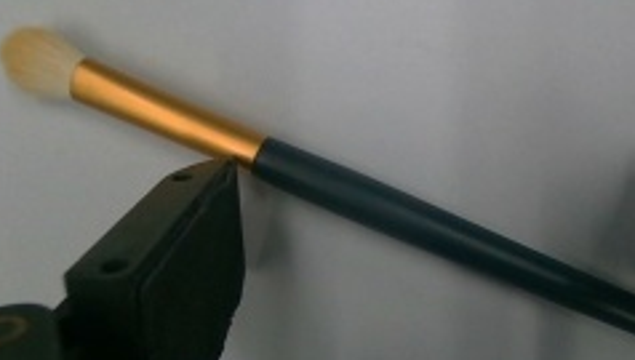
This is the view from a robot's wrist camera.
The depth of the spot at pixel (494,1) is 10.0 centimetres.
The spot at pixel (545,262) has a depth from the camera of 9.9 centimetres.
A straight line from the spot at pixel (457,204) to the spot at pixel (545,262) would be 1.9 centimetres long.
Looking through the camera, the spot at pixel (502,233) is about 10.3 centimetres away.
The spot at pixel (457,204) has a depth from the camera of 10.4 centimetres.
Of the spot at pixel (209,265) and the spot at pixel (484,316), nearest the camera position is the spot at pixel (209,265).
